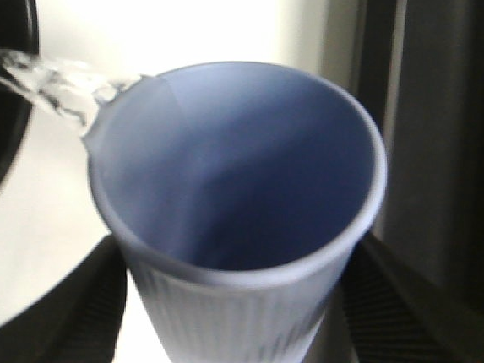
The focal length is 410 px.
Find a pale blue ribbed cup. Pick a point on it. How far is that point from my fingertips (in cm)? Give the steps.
Where the fingertips would meet: at (239, 263), depth ≈ 11.7 cm
Pale blue ribbed cup: at (238, 172), depth ≈ 16.1 cm
Forward = object depth - fingertip depth = 16.1 - 11.7 = 4.4 cm
Right of the fingertips ≈ 0.0 cm
Down from the fingertips ≈ -2.4 cm
Straight-line distance = sqrt(forward^2 + right^2 + down^2) = sqrt(4.4^2 + 0.0^2 + (-2.4)^2) = 5.0 cm
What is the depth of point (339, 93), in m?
0.125
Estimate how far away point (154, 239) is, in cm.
14.6
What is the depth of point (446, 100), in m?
0.307
